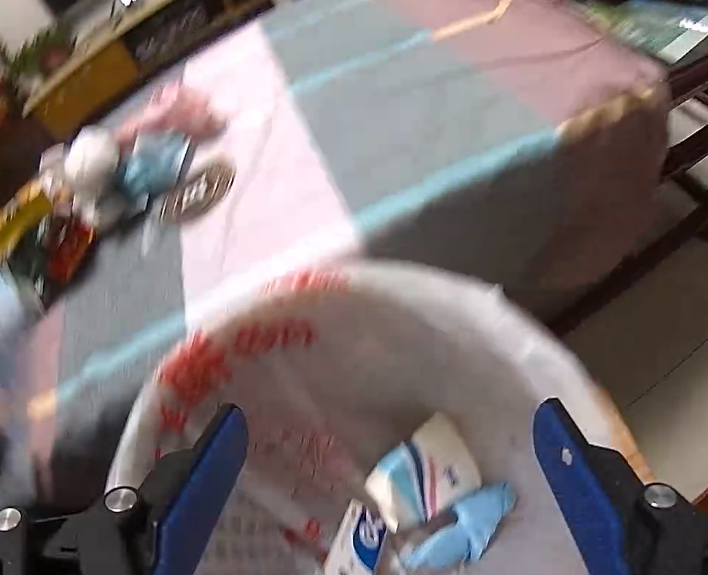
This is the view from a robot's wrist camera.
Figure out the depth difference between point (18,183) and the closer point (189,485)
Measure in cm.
around 214.1 centimetres
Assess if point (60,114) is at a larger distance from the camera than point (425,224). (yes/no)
yes
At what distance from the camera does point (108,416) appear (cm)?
around 27.7 centimetres
